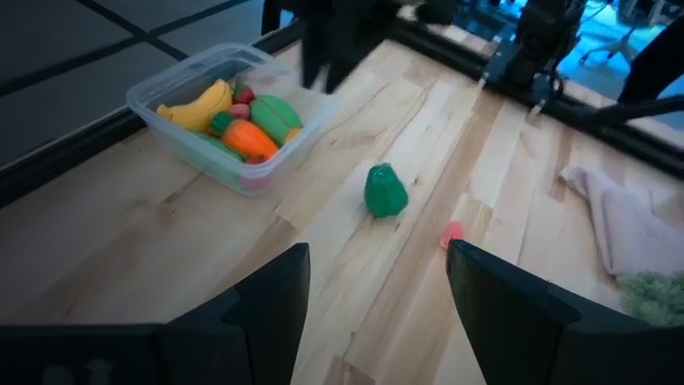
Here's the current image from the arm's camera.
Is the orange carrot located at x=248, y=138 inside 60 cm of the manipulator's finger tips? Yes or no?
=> Yes.
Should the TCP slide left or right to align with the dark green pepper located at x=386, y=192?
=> Right.
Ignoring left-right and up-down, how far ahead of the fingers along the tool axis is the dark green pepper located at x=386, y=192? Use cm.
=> Approximately 24.8 cm.
